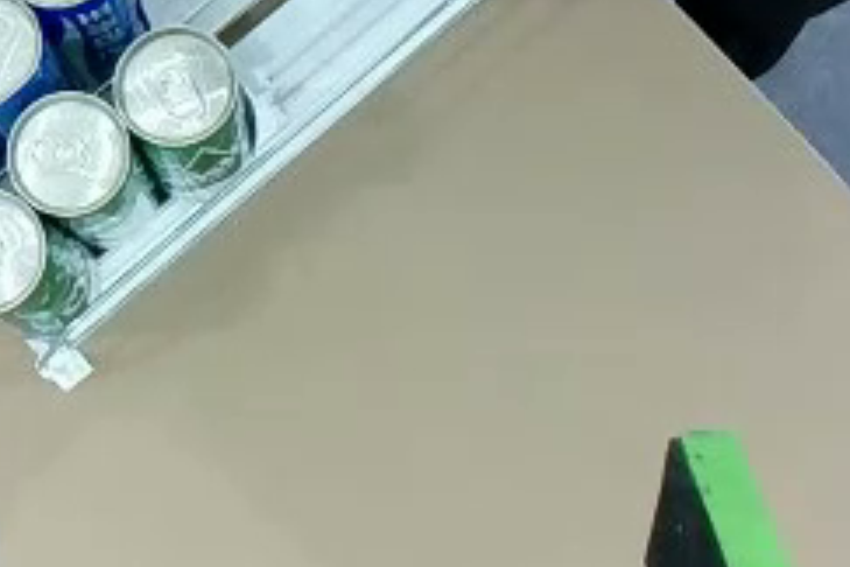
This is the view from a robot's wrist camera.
<question>Let's figure out how wide the green can located at (180, 92) is.
a: 1 inch
b: 2 inches</question>
<answer>b</answer>
<question>Please tell me the depth of the green can located at (180, 92) as seen from the camera.
a: 20 inches
b: 57 inches
c: 12 inches
d: 34 inches</question>
<answer>a</answer>
